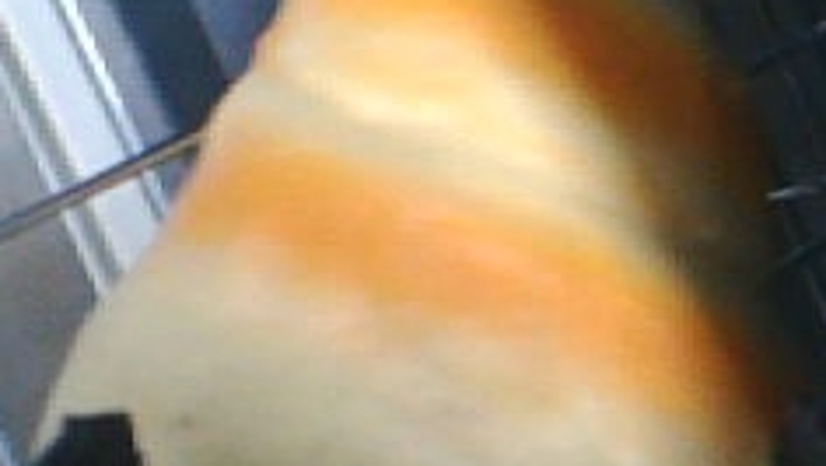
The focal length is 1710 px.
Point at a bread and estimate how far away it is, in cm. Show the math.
Pixel: (442, 366)
Edge pixels: (95, 320), (757, 315)
Span in the image = √((757 - 95)² + (320 - 315)²) = 662 px
Physical span ≈ 5.4 cm
Distance from the camera = focal length × physical span / span in the image = 1710 × 5.4 / 662 = 13.9 cm
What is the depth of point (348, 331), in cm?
13.1
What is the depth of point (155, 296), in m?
0.140
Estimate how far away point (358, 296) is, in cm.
13.2
